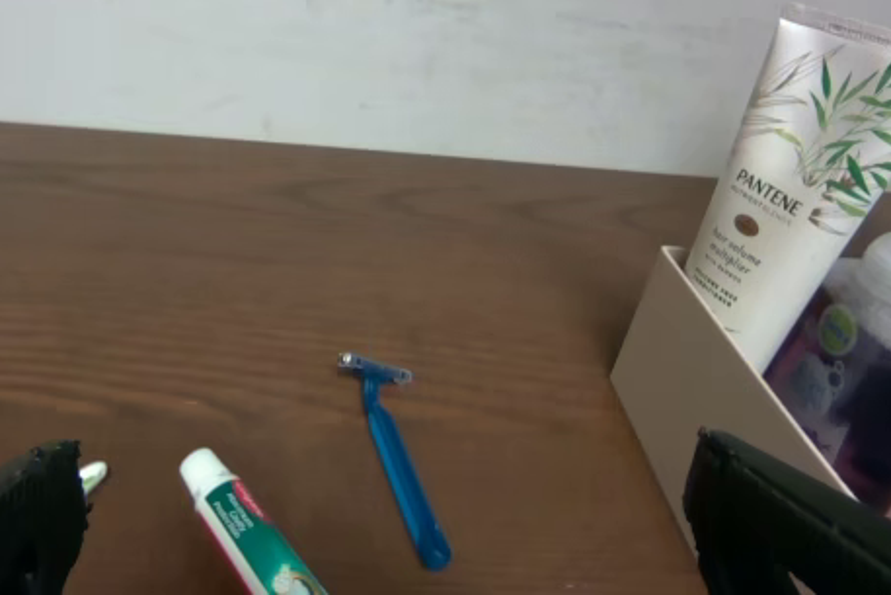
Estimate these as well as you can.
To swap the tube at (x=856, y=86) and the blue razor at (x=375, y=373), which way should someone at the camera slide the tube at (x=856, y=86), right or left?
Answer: left
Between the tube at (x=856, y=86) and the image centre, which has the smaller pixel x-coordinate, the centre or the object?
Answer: the centre
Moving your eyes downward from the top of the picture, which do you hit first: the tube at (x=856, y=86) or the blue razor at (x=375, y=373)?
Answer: the tube
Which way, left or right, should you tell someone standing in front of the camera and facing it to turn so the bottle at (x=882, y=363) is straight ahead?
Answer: left
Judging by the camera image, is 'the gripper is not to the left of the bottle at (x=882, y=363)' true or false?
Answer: false
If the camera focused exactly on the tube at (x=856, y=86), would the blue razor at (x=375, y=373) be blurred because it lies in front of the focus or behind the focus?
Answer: behind the focus
